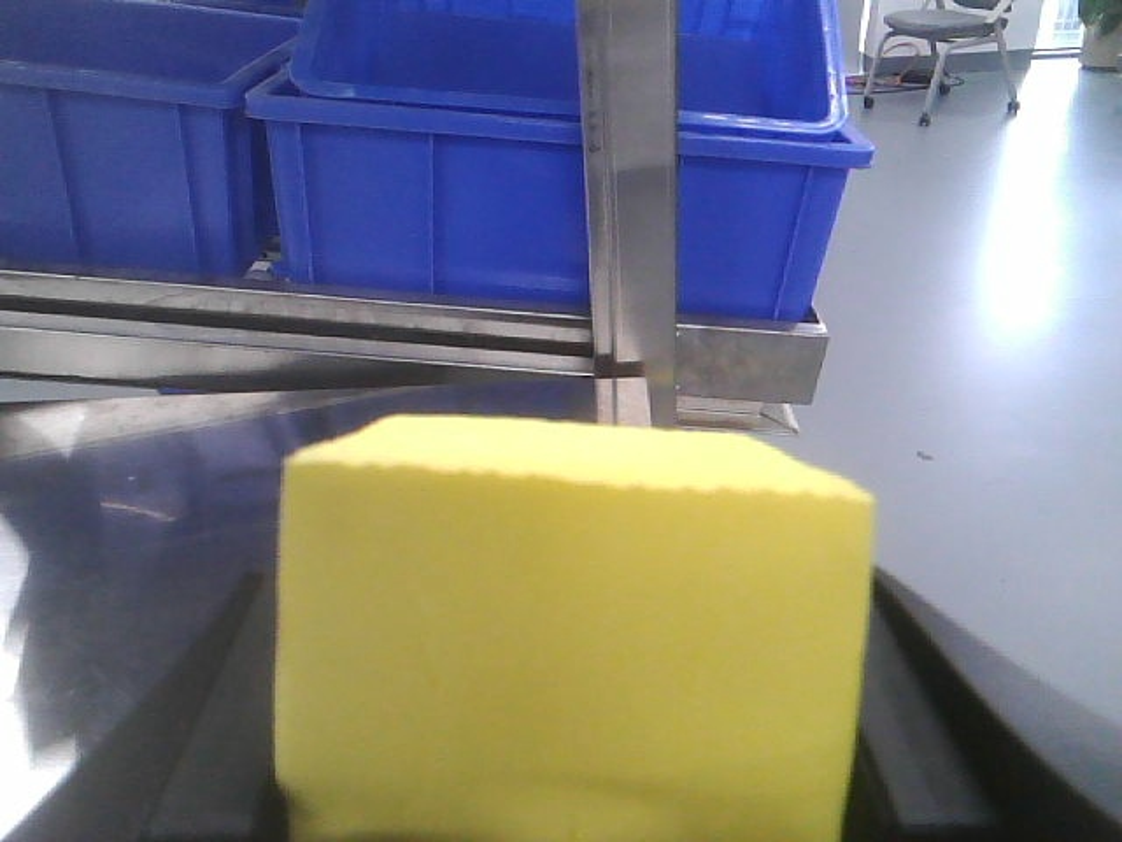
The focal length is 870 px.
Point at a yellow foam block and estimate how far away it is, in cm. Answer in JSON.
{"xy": [563, 632], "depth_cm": 8.0}
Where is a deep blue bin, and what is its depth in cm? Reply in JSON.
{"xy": [134, 171], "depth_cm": 69.6}
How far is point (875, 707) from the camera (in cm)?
8.8
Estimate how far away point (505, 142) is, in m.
0.656
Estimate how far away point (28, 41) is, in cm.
88.9
